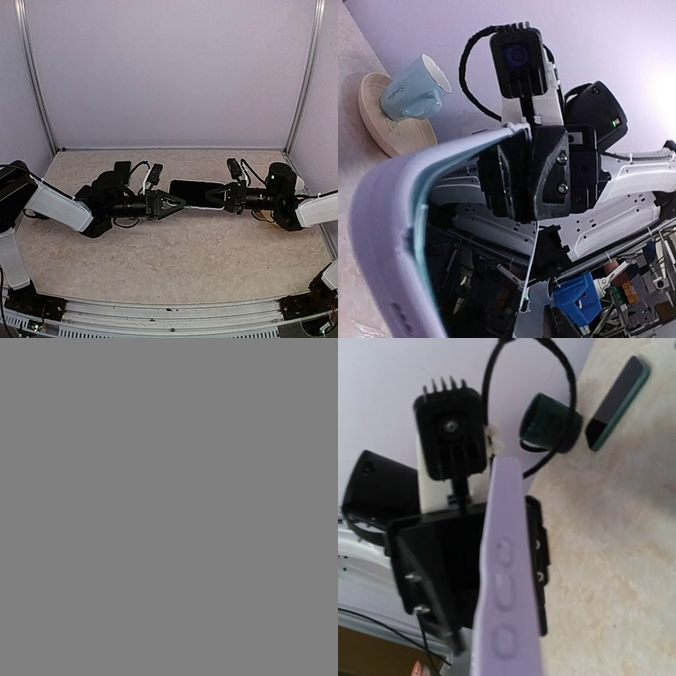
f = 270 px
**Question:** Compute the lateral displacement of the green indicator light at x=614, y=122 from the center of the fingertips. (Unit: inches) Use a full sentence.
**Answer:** Lining my fingers up with the green indicator light at x=614, y=122 takes a sideways move of 4.7 inches to the right.

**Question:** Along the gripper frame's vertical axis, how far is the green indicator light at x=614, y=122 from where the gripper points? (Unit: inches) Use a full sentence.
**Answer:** The vertical component of the green indicator light at x=614, y=122's offset from the gripper axis, in the wrist image, is 1.2 inches up.

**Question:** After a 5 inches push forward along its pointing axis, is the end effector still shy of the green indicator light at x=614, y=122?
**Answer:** Yes.

